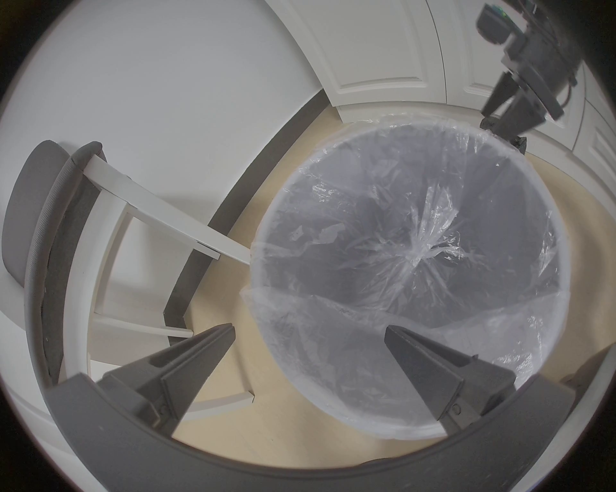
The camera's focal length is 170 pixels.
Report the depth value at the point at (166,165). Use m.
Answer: 0.394 meters
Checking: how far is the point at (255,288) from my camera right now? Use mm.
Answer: 121 millimeters
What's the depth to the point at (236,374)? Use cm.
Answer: 36.0 centimeters
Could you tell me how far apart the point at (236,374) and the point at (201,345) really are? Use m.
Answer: 0.451 meters
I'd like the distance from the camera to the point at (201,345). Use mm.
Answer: 60 millimeters
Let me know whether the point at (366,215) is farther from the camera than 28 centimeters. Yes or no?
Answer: no
